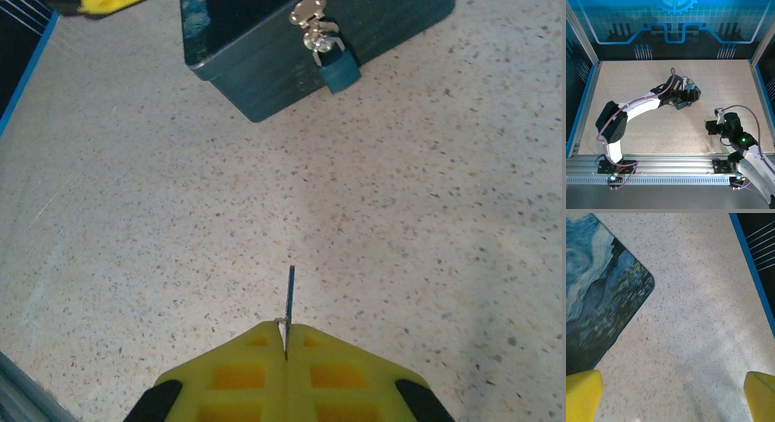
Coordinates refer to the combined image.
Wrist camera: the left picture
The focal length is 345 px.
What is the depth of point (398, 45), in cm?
24.0
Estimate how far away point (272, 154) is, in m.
0.266
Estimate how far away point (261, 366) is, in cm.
7.1
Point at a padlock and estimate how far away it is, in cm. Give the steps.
Pixel: (333, 63)
Endpoints: (318, 71), (352, 54)
Size in the image = √((352 − 318)² + (71 − 54)²) = 38 px
True size ≈ 2.5 cm
Distance = focal length × true size / size in the image = 345 × 2.5 / 38 = 22.7 cm
